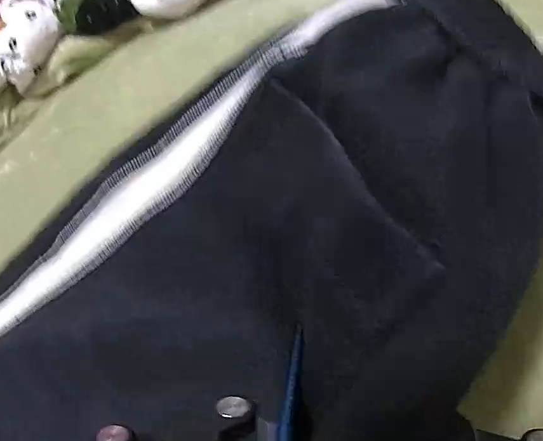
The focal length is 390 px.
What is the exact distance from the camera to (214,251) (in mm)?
168

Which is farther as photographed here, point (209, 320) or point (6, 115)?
point (6, 115)

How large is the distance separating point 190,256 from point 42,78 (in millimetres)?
769

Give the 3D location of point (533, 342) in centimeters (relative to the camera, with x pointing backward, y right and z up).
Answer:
(-10.9, 9.0, -4.3)

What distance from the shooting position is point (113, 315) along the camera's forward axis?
0.177 metres

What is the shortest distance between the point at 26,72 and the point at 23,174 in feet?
1.085

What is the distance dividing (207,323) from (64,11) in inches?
30.44

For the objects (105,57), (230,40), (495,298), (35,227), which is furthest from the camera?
(105,57)

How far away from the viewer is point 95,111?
1.595ft

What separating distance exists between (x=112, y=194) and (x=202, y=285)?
120 mm

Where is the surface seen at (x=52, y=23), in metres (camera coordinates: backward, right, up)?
(-0.647, -0.470, 0.405)

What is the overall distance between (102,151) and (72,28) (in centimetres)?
47.1

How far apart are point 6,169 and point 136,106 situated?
1.265 ft

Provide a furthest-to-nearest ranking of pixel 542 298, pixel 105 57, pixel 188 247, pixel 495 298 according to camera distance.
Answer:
pixel 105 57 > pixel 188 247 > pixel 542 298 > pixel 495 298

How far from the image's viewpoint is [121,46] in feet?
2.228

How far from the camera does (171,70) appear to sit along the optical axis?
439 millimetres

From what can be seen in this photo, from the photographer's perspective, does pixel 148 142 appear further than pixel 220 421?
Yes

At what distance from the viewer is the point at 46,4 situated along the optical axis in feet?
2.076

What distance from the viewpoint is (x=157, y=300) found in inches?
6.67

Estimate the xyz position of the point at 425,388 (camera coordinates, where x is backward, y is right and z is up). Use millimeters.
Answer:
(-78, 34, -38)

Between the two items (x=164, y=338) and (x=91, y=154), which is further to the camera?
(x=91, y=154)

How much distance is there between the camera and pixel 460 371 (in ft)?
0.261

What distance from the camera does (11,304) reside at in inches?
10.11
